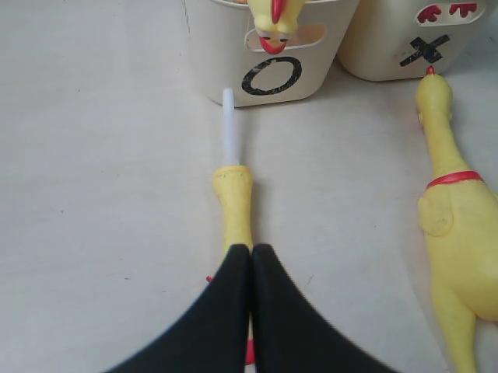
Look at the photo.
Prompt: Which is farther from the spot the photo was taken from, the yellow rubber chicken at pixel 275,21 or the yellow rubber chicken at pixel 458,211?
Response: The yellow rubber chicken at pixel 458,211

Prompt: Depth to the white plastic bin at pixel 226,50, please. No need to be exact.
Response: About 36 centimetres

